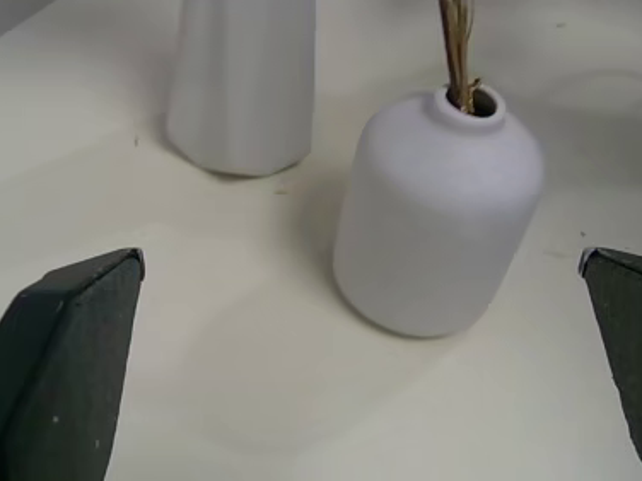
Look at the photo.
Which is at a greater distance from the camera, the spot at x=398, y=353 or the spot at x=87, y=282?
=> The spot at x=398, y=353
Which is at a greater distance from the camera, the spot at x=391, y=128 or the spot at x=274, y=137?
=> The spot at x=274, y=137
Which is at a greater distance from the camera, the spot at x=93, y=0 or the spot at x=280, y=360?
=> The spot at x=93, y=0
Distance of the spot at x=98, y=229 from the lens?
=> 295 mm
